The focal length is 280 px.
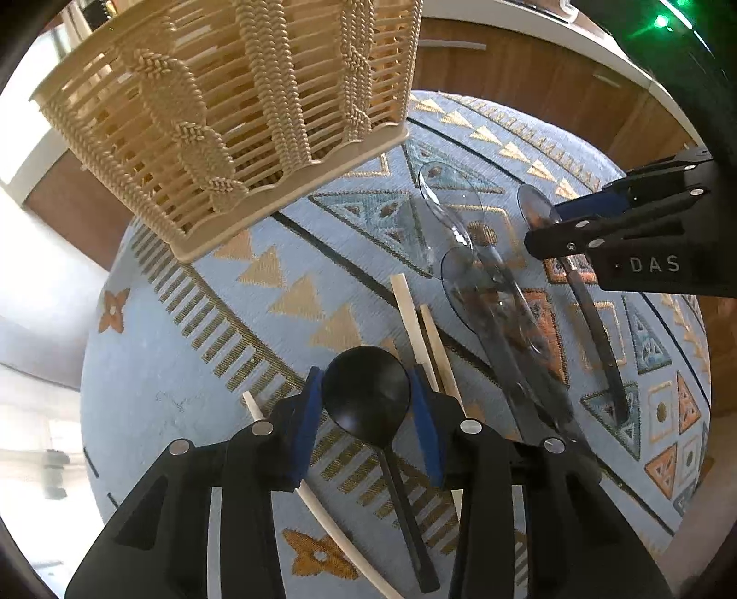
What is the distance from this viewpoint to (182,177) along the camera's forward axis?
0.103m

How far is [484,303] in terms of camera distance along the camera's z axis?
140 millimetres

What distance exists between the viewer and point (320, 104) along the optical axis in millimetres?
115

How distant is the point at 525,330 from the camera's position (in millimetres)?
135

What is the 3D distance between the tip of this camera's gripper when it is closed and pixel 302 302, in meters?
0.050

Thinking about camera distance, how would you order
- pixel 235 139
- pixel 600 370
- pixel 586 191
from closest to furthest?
1. pixel 235 139
2. pixel 600 370
3. pixel 586 191

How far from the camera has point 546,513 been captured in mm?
46

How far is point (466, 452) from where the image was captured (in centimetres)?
7.1

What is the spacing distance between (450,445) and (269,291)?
0.115 m

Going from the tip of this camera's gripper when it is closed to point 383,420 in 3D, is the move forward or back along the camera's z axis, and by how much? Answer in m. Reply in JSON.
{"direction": "back", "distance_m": 0.022}

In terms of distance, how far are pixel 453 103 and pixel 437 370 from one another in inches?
9.00

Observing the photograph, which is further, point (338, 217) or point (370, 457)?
point (338, 217)

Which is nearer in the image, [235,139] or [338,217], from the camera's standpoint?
[235,139]

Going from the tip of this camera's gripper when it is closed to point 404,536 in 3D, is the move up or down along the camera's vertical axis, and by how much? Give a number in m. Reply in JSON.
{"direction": "down", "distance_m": 0.073}

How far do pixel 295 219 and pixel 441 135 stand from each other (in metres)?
0.130

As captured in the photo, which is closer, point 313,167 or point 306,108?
point 306,108

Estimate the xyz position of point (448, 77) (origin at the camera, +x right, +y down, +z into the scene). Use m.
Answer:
(0.129, -0.364, 0.330)

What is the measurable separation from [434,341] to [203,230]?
0.462 feet

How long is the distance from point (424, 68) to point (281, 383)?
447 millimetres

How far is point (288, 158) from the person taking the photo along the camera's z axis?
0.134 metres

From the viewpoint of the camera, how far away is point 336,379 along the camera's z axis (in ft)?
0.370

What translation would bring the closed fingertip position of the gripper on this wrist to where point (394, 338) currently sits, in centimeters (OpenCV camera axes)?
(1.3, -1.9, 0.5)

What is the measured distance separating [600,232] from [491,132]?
0.455ft

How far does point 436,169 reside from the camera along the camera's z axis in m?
0.171

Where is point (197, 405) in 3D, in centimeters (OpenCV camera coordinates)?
(-9.1, 5.3, 12.4)

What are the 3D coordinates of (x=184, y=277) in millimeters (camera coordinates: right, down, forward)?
(-113, -17, 148)

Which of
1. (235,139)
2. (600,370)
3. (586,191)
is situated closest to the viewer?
(235,139)
